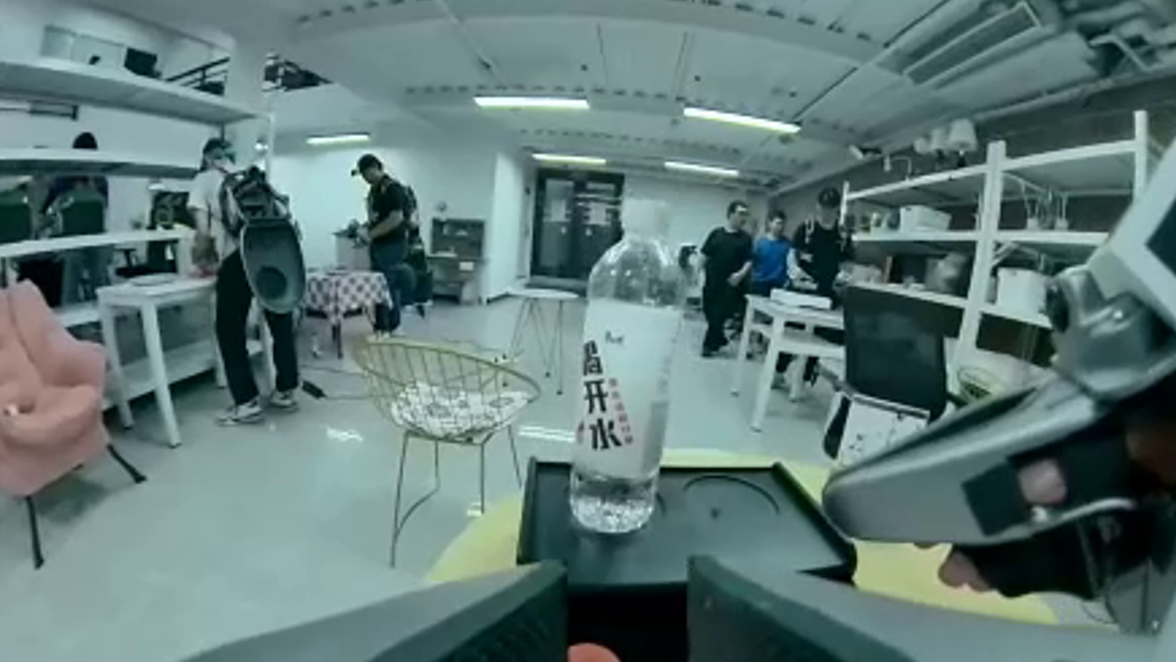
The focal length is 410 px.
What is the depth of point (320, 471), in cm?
156.6
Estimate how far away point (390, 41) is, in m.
2.996
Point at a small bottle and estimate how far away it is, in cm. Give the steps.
Position in the image: (631, 328)
Opposite edges: (583, 363), (669, 371)
Size in pixels = sqrt((669 - 583)**2 + (371 - 363)**2) = 86 px
True size ~ 5.3 cm
Depth = focal length * true size / size in pixels = 410 * 5.3 / 86 = 25.3 cm
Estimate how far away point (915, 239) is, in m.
2.642
